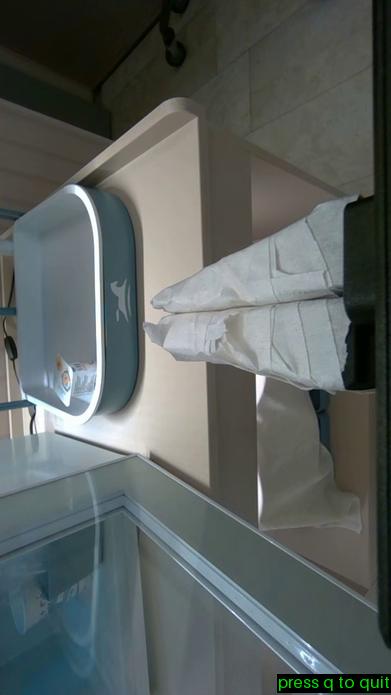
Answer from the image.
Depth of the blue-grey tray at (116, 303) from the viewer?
470 mm.
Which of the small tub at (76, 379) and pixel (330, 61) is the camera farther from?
Pixel (330, 61).
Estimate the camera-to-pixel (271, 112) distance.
1325 mm.
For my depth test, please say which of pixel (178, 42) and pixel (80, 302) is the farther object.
Pixel (178, 42).
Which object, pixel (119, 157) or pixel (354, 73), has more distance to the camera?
Pixel (354, 73).
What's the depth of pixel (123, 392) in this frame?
499 mm.
